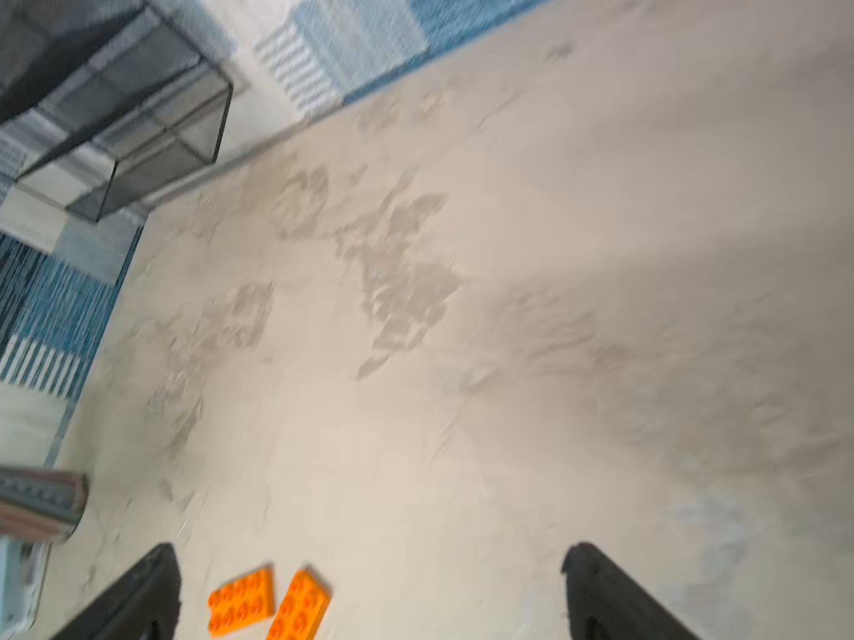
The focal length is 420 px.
sideways offset the orange brick near <304, 604> vs gripper
In millimetres, please. Just the number. Count left as positive. Answer: 52
To point my fingers straight at the orange brick near <304, 604>, up or down in my image? Answer: down
